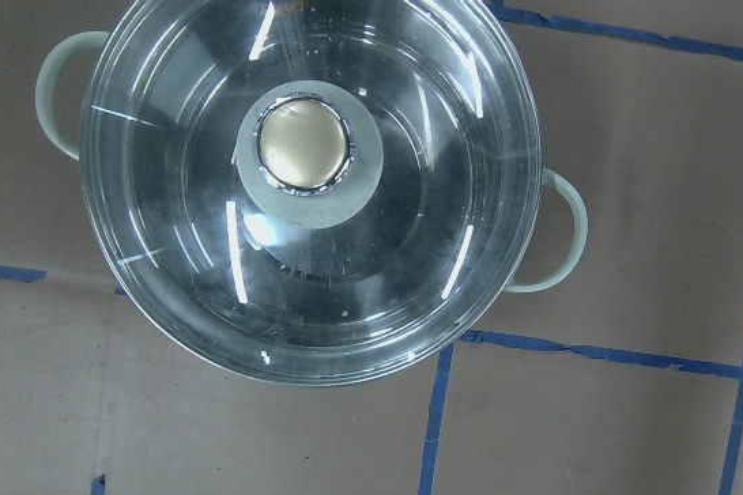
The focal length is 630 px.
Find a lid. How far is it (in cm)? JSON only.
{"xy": [312, 170], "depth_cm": 27.5}
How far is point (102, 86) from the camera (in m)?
0.326
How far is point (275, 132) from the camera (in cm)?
27.3
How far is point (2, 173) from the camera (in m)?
0.458
